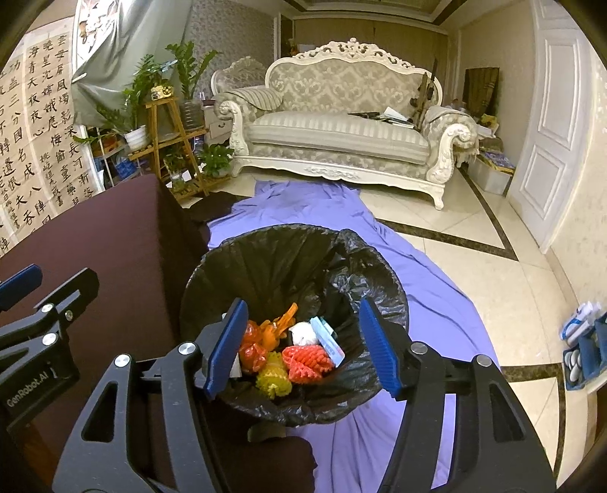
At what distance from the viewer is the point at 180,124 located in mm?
1145

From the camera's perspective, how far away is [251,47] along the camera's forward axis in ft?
9.290

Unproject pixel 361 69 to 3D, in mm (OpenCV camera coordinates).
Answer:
(491, -1516, 1561)

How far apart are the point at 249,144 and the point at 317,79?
882mm

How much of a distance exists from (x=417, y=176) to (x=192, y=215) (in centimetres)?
148.8

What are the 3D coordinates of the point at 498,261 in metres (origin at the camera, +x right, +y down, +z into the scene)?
(1.169, 0.094, 1.052)

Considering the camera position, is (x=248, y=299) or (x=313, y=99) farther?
(x=313, y=99)

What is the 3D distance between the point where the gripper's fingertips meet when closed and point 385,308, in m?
0.166

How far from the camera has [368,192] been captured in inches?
62.20

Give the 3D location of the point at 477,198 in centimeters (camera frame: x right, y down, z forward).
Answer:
(153.9, -41.8, 163.9)

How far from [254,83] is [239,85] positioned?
0.349 meters

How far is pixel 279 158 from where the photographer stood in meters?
1.594

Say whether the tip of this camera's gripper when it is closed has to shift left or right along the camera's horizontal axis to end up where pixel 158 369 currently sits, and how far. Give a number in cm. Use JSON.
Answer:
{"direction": "left", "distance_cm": 5.2}

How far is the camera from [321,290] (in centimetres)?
38.7

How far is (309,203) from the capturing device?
56.85 inches

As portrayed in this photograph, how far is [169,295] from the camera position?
18.2cm

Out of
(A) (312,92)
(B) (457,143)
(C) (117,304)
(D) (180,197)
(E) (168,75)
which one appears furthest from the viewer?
(A) (312,92)

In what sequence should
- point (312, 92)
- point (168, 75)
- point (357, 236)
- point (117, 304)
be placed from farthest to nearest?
point (312, 92) > point (168, 75) > point (357, 236) > point (117, 304)

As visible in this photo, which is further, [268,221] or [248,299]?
[268,221]

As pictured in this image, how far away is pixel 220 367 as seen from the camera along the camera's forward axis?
7.0cm

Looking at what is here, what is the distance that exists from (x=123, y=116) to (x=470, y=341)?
2.130 meters

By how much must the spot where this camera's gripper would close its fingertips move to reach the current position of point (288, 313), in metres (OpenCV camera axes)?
(-0.027, 0.071, 0.231)

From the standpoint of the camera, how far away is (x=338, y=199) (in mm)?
1475

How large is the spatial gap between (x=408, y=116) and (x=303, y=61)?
1092 mm

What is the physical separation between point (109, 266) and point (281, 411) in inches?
9.11

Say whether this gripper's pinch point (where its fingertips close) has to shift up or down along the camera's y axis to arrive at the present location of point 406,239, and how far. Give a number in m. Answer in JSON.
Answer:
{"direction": "up", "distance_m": 0.068}

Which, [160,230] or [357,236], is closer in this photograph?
[160,230]
